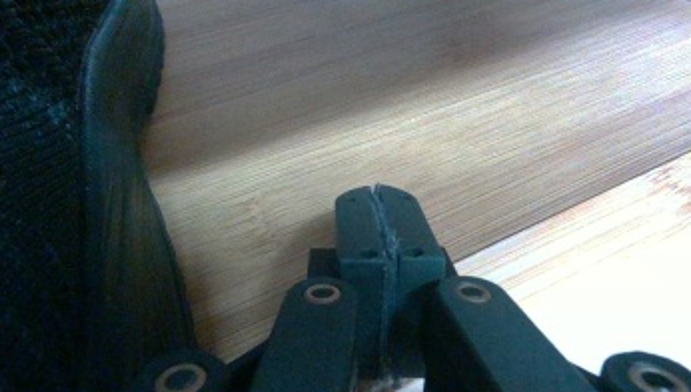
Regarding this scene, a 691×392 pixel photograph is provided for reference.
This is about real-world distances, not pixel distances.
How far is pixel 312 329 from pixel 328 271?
20 mm

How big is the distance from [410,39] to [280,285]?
0.104 metres

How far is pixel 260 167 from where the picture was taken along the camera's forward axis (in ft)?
0.409

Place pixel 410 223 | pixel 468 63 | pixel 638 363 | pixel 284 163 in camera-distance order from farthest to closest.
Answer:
pixel 468 63 → pixel 284 163 → pixel 410 223 → pixel 638 363

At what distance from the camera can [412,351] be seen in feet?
0.260

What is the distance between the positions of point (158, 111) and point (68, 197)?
61mm

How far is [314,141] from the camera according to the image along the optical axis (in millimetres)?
131

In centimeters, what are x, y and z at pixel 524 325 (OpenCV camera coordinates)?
(2.6, 1.9, 6.2)

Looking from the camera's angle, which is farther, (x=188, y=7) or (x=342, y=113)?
(x=188, y=7)

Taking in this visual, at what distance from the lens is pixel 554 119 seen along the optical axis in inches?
5.53

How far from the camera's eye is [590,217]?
0.121 m

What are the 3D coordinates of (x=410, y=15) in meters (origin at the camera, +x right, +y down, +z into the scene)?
(0.025, -0.069, 0.168)

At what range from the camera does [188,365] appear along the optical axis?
5.7 cm

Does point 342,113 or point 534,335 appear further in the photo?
point 342,113

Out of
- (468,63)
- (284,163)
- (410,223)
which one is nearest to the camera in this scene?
(410,223)

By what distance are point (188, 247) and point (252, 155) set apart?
0.033 metres

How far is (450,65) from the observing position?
0.153m

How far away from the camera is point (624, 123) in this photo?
5.55 inches

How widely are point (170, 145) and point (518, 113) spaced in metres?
0.109

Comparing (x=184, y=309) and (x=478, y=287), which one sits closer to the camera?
(x=478, y=287)

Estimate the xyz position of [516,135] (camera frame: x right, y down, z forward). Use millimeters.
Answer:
(53, -19, 136)

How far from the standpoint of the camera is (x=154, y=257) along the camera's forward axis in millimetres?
90

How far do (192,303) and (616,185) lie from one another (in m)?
0.121
